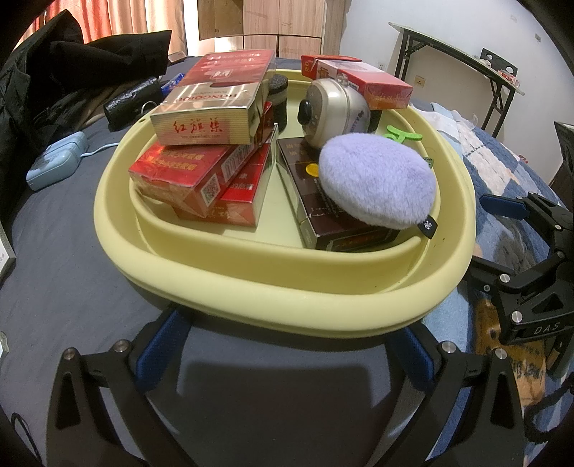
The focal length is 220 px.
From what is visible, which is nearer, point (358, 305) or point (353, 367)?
point (358, 305)

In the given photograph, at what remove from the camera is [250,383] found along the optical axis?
0.083 m

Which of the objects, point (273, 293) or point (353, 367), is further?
point (353, 367)

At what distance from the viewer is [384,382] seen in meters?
0.083

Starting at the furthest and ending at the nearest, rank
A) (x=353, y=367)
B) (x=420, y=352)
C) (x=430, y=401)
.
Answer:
1. (x=353, y=367)
2. (x=420, y=352)
3. (x=430, y=401)

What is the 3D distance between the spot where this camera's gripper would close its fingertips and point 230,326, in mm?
43

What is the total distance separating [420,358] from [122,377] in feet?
0.360

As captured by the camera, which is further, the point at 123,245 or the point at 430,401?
the point at 123,245

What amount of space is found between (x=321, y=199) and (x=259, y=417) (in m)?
0.105

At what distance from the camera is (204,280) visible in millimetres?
63

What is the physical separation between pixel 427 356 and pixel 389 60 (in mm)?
1954

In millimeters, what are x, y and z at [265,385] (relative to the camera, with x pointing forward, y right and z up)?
(83, -9, -66)

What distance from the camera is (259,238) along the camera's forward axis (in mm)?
114

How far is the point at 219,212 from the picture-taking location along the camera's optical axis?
107mm

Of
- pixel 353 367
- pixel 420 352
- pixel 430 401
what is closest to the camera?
pixel 430 401

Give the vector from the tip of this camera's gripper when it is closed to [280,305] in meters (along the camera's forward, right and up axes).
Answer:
(-0.070, -0.002, 0.015)

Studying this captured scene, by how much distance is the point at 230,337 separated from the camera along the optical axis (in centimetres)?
9.4

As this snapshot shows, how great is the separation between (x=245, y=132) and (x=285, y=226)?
2.12 inches

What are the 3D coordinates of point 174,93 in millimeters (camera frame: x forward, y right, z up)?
(83, -56, 71)

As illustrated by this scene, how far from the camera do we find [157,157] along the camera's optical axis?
0.088 m

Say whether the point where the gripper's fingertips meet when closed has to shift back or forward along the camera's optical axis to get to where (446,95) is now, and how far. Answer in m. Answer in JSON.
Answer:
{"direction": "forward", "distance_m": 1.001}

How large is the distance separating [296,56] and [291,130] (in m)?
1.573

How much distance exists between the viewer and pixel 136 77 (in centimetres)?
20.6

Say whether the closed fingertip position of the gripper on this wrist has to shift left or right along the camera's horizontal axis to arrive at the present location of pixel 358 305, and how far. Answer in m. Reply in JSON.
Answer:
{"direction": "right", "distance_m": 0.021}

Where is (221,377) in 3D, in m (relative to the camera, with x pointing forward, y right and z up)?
(0.083, -0.030, -0.063)

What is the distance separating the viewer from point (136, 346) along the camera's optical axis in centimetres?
6.3
